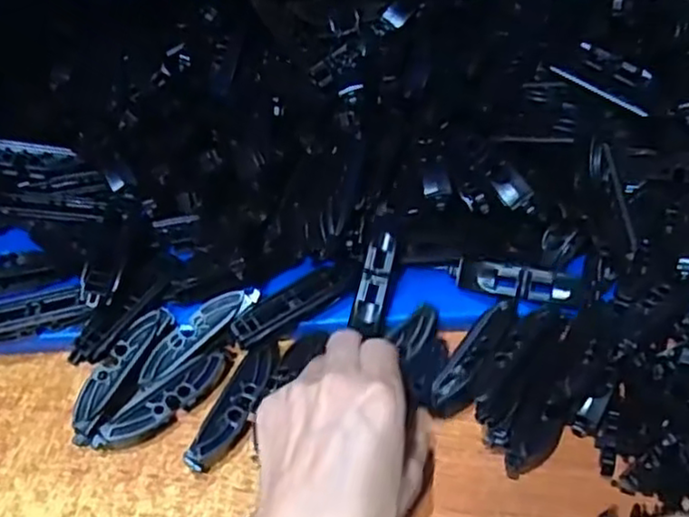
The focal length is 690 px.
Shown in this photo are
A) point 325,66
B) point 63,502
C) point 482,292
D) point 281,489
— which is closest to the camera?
point 281,489

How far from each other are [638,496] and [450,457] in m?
0.094

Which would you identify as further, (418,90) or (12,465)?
(418,90)

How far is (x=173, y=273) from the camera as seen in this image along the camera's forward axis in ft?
1.311

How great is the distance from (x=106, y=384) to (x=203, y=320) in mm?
60

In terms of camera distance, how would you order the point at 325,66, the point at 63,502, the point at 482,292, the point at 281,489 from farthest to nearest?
the point at 325,66
the point at 482,292
the point at 63,502
the point at 281,489

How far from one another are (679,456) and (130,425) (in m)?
0.275

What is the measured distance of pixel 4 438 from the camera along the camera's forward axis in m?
0.367

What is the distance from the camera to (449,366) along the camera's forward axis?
368mm

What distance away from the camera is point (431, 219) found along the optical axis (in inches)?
16.39

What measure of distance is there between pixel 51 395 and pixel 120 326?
0.059 metres

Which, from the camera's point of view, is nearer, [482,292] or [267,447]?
[267,447]

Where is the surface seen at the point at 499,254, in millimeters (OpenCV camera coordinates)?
(92, -2, 408)

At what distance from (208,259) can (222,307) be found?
0.129 feet

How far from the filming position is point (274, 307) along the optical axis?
38.1 centimetres

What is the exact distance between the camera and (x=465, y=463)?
0.357 m

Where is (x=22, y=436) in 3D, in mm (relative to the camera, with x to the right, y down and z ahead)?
(-173, 96, 368)

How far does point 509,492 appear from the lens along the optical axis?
0.346 meters

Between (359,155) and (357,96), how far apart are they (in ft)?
0.125

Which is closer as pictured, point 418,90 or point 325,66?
point 418,90

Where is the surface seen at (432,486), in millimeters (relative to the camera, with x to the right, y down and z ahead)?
(45, 116, 349)

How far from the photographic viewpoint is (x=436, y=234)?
16.37 inches

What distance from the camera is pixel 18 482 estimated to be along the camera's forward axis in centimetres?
35.1
